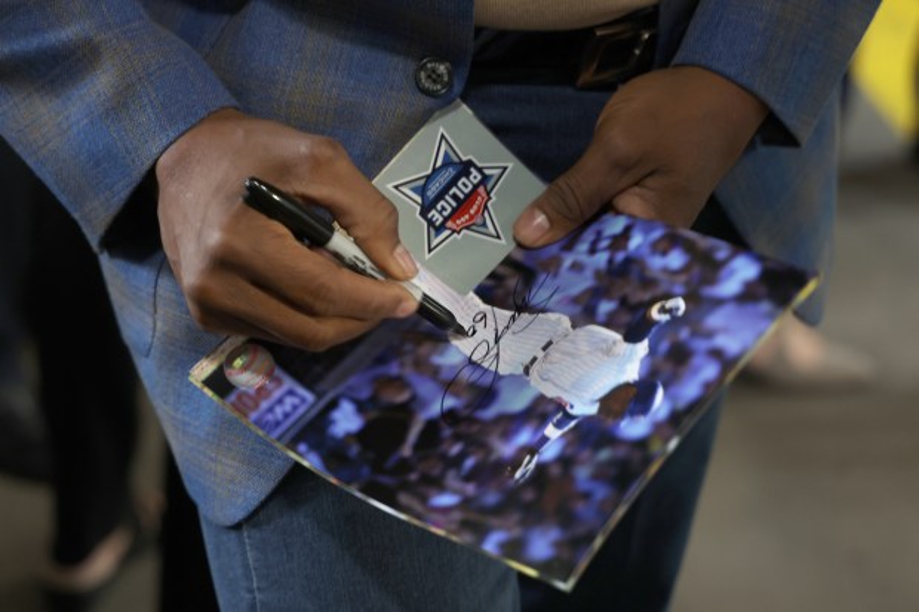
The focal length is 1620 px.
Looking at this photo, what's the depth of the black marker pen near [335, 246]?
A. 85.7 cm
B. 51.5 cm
A
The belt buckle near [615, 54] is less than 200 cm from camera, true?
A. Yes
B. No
A
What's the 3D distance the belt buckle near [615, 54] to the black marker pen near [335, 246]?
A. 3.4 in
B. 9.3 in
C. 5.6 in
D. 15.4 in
B
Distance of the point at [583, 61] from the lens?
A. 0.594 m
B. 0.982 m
B
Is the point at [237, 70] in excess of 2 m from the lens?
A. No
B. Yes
A
